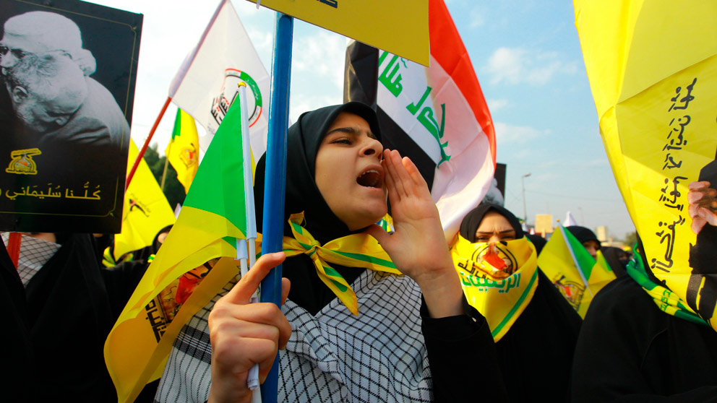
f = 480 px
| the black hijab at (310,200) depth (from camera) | 79.1 cm |
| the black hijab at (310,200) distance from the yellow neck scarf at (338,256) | 10.8 cm |
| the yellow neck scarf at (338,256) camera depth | 75.0 cm |
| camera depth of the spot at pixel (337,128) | 82.1 cm |
